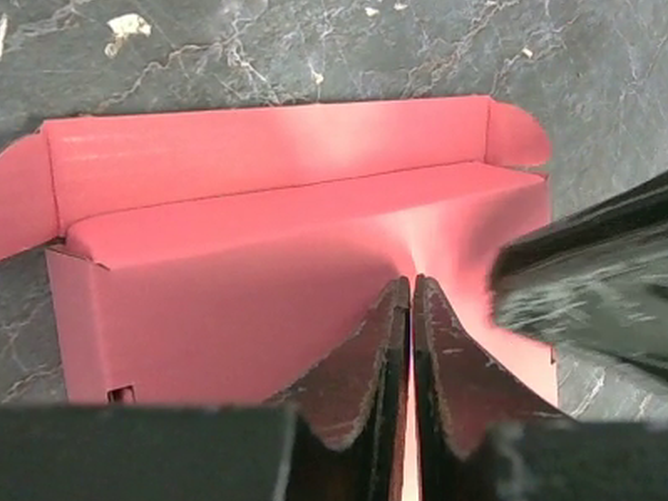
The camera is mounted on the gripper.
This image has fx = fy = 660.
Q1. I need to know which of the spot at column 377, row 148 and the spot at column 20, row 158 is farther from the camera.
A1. The spot at column 377, row 148.

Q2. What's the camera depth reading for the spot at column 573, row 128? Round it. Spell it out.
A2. Twenty-three centimetres.

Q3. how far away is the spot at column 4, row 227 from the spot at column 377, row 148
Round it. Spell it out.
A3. Nine centimetres.

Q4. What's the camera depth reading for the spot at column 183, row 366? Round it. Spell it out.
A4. Twelve centimetres.

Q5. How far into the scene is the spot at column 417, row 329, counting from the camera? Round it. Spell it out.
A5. Eleven centimetres.

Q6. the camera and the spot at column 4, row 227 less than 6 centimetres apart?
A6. No.

